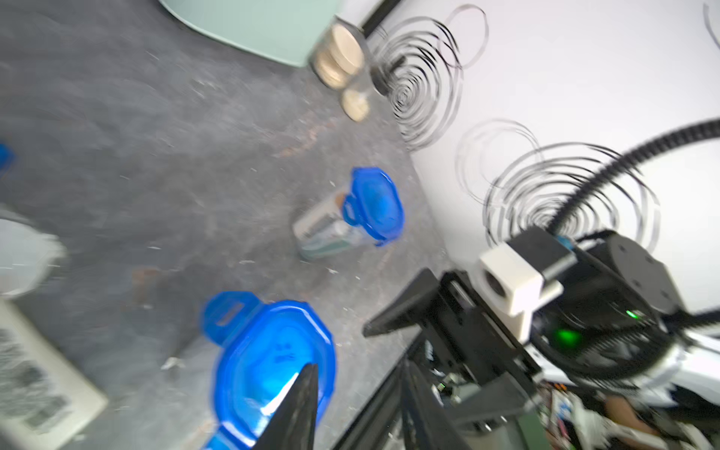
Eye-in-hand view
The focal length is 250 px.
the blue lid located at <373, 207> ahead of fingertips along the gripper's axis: 19.6 cm
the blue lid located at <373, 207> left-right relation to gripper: right
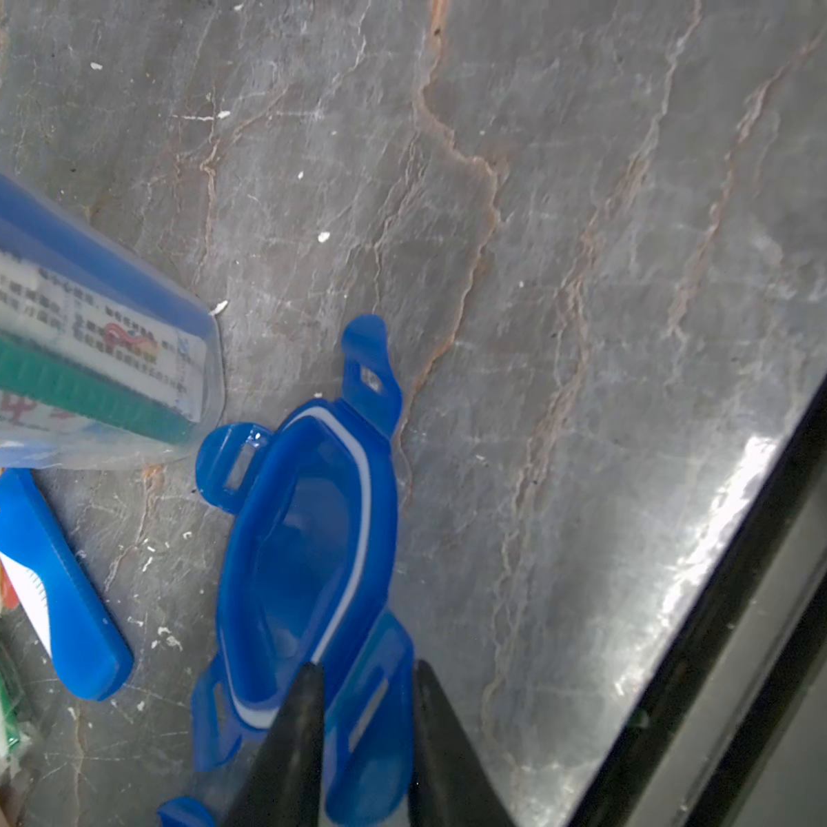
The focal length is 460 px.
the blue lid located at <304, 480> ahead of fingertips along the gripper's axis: 6.9 cm
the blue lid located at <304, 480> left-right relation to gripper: left
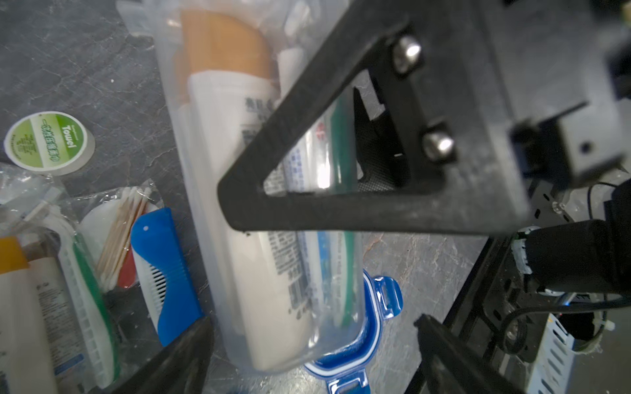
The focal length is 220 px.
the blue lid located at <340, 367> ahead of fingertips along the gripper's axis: 3.0 cm
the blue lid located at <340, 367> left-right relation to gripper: right
